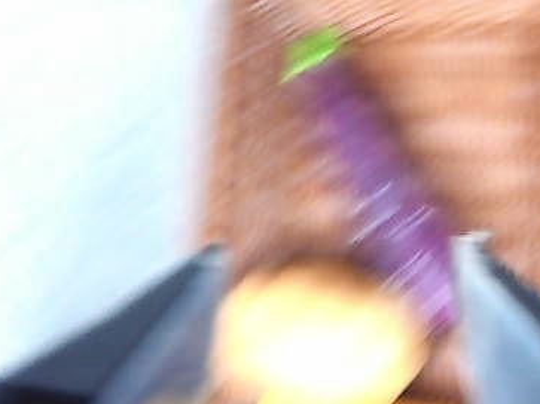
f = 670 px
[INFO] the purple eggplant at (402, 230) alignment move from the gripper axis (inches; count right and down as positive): 0.9, 2.9
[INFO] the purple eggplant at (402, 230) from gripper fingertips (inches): 6.2
